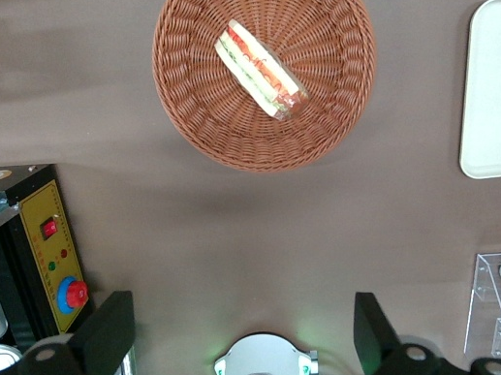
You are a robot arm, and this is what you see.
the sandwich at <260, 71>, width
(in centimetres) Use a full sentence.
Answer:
To grasp the sandwich at <260, 71>, the gripper must open about 5.1 centimetres.
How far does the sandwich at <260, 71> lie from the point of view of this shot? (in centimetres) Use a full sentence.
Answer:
The sandwich at <260, 71> sits 45.2 centimetres from the camera.
